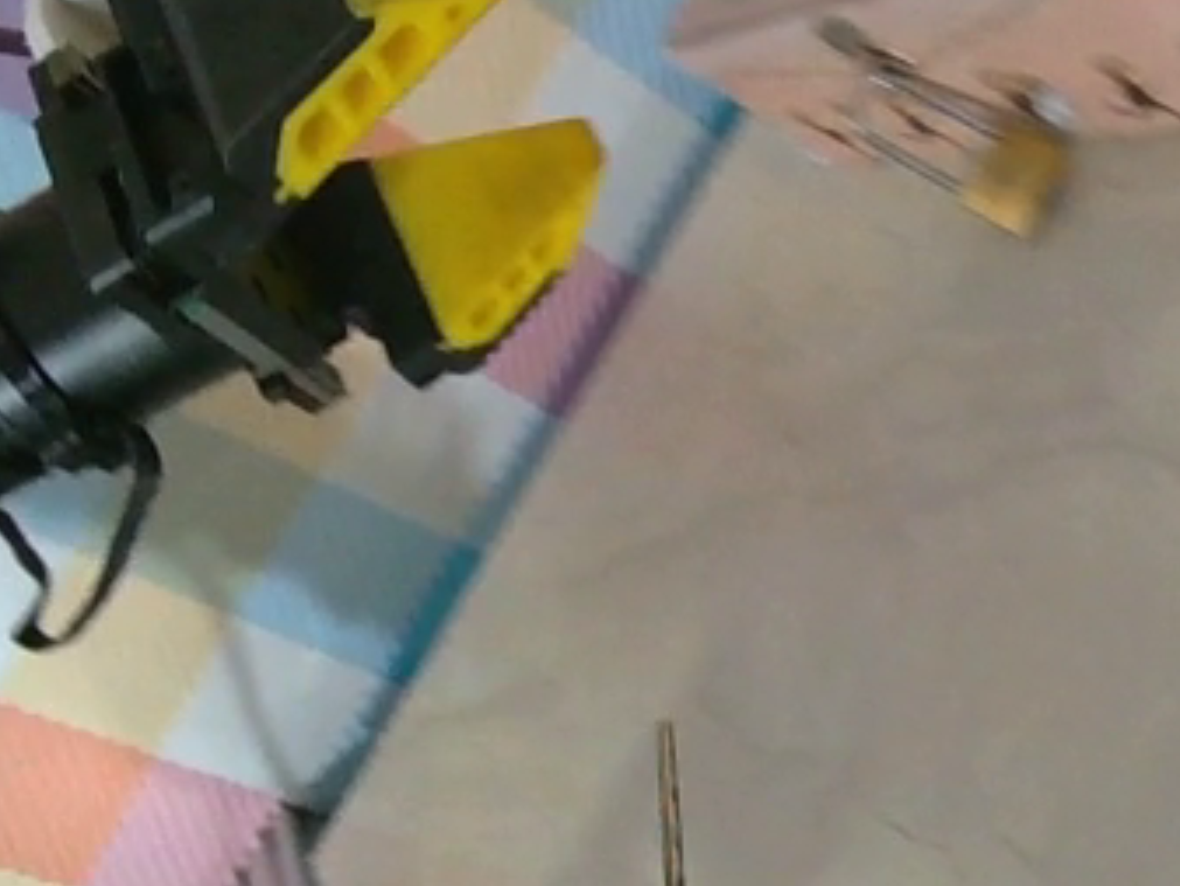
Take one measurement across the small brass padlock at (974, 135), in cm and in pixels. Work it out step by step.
Real size ≈ 8.2 cm
Opposite edges: (857, 77), (1067, 182)
Size in the image = √((1067 − 857)² + (182 − 77)²) = 235 px
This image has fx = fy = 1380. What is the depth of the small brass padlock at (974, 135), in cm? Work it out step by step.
Depth = focal length × real size / size in the image = 1380 × 8.2 / 235 = 48.2 cm
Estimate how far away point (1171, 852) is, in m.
0.310
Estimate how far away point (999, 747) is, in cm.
36.4
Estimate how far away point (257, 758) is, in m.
0.753
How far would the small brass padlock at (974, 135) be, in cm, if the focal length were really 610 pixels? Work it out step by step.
Depth = focal length × real size / size in the image = 610 × 8.2 / 235 = 21.3 cm
